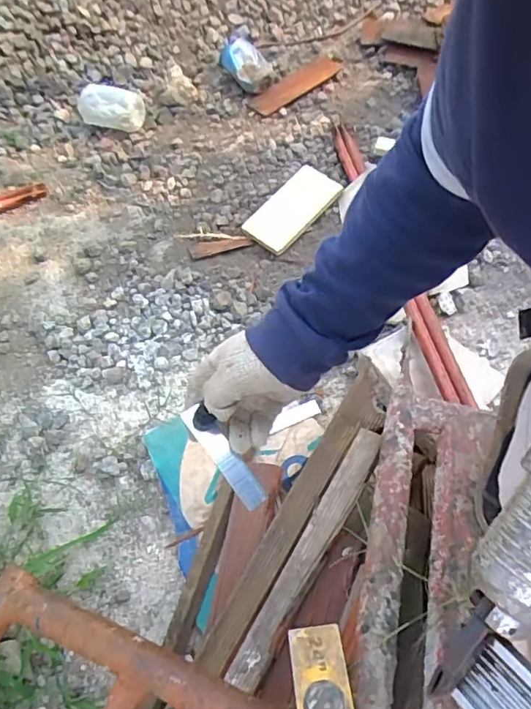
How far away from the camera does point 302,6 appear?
145.4 cm

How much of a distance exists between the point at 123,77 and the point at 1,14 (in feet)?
1.143

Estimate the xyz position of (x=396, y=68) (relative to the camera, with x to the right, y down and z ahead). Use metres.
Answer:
(0.318, -0.697, 1.331)

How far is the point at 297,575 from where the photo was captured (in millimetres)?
678

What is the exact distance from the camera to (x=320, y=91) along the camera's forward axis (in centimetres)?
131.2

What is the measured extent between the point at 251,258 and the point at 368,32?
777 mm

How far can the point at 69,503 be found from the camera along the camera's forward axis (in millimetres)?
838

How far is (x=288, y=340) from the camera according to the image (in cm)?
48.8

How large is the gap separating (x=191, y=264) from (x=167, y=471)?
1.385 ft

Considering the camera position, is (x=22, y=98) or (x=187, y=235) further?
(x=22, y=98)

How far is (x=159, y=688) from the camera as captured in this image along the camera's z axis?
542 millimetres

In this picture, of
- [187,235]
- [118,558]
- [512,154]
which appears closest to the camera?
[512,154]

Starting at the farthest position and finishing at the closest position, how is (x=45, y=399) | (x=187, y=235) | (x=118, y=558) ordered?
(x=187, y=235), (x=45, y=399), (x=118, y=558)

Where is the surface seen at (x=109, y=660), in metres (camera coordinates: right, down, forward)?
(-0.164, 0.322, 0.559)

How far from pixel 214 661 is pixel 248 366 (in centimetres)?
39.7

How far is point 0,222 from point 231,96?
614 mm

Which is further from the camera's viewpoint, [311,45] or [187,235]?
[311,45]

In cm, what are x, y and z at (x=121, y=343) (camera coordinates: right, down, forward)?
(-26.3, -2.0, 97.8)

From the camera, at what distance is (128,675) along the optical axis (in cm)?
54.4

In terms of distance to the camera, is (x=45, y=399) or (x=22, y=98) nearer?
(x=45, y=399)

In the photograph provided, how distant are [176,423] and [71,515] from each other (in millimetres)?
214

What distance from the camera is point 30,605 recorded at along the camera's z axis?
0.597 metres

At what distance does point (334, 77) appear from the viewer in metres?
1.338
